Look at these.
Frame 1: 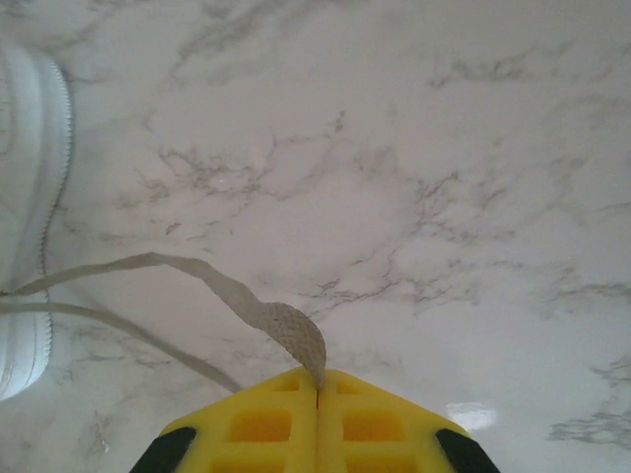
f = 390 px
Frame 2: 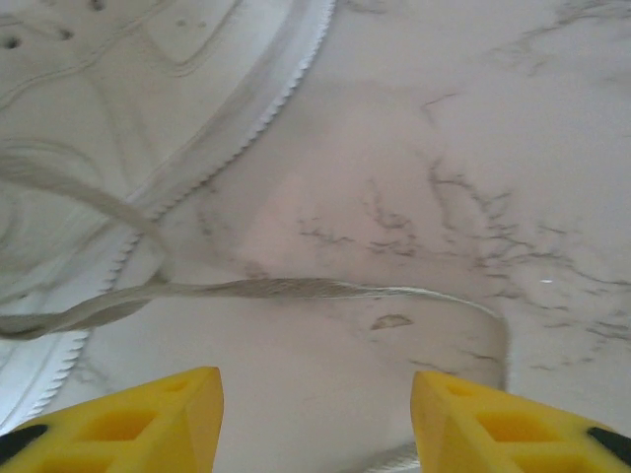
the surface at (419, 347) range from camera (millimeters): 138
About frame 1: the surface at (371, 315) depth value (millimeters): 284
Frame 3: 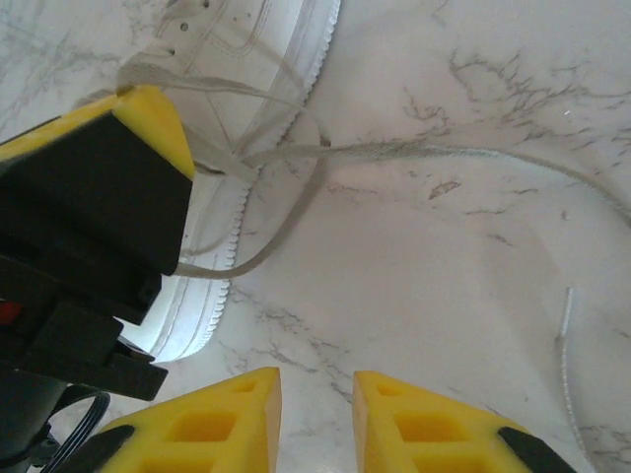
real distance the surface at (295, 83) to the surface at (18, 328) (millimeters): 173
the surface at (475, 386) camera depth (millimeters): 161
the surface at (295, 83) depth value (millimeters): 214
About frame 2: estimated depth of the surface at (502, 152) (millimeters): 145
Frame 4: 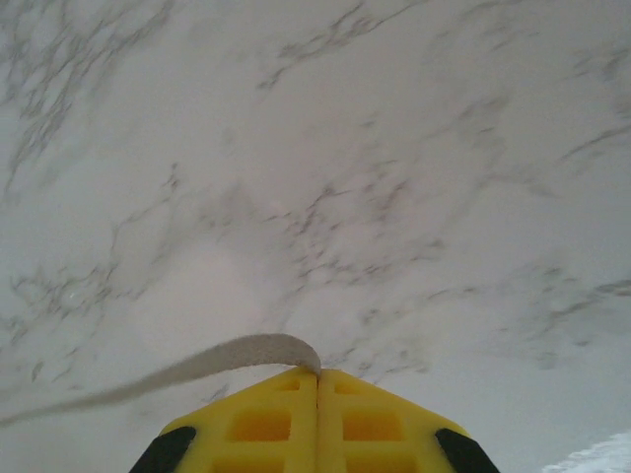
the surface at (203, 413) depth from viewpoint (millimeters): 70
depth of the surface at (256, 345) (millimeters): 193
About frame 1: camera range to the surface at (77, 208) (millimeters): 316
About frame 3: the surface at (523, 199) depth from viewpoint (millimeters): 158
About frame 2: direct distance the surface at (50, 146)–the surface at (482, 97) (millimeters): 152
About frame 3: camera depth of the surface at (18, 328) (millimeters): 91
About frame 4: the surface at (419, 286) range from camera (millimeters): 170
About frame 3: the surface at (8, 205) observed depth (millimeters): 104
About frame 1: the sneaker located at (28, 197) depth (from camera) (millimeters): 283
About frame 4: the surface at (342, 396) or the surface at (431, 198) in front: surface at (342, 396)
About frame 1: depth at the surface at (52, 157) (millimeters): 297
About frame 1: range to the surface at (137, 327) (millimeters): 310
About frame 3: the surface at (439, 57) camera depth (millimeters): 183
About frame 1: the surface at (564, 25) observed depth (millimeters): 263
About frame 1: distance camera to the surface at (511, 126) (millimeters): 269
